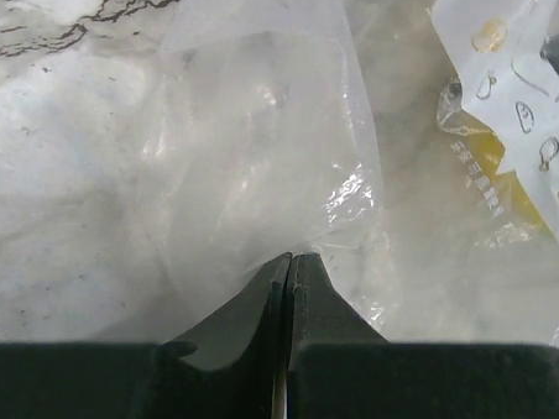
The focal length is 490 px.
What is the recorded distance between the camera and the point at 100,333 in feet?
0.389

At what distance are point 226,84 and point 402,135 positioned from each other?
0.107 meters

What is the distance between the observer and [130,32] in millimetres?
128

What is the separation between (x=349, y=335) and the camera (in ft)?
0.265

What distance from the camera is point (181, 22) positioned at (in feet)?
0.457

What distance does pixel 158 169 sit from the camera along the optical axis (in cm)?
13.2

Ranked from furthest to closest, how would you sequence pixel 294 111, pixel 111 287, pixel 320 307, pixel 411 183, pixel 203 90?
pixel 411 183 > pixel 294 111 > pixel 203 90 > pixel 111 287 > pixel 320 307

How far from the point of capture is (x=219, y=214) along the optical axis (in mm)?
148

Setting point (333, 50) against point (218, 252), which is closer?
point (218, 252)

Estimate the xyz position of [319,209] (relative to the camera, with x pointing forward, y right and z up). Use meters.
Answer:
(0.178, 0.015, 0.000)

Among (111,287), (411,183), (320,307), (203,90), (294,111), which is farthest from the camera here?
(411,183)

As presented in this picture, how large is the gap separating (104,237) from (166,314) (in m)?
0.026

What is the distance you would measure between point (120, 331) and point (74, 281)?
0.017 metres

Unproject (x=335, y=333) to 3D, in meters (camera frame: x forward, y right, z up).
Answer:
(0.082, 0.010, -0.021)

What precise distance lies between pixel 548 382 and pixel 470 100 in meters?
0.195

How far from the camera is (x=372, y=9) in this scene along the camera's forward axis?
0.696 feet

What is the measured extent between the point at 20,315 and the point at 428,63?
8.09 inches

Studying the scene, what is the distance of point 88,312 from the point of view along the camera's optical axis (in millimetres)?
117

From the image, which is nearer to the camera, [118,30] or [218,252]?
[118,30]

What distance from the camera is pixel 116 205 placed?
0.404 feet

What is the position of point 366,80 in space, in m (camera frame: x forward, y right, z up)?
(0.210, 0.039, 0.057)

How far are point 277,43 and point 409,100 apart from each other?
0.089m

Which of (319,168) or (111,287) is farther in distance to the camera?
(319,168)
